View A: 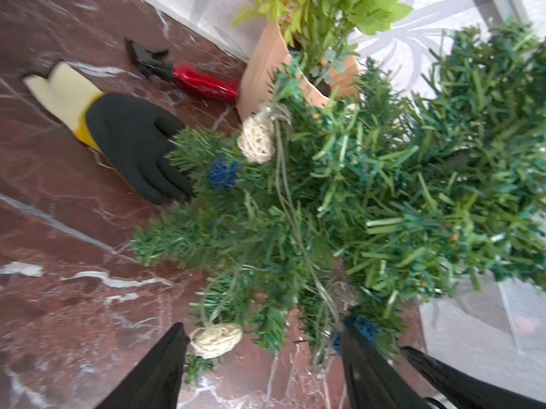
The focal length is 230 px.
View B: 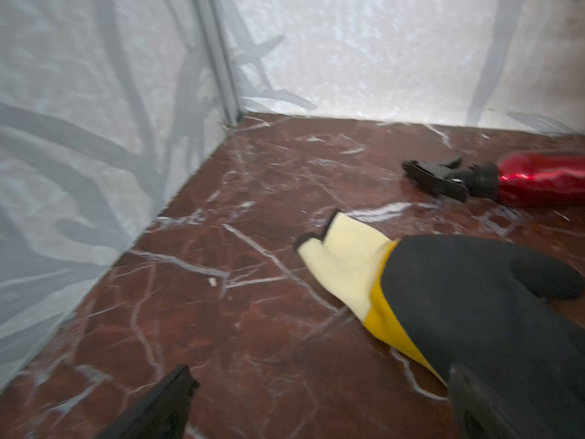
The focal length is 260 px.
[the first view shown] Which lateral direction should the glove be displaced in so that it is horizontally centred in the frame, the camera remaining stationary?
Right.
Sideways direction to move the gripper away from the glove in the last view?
Left.
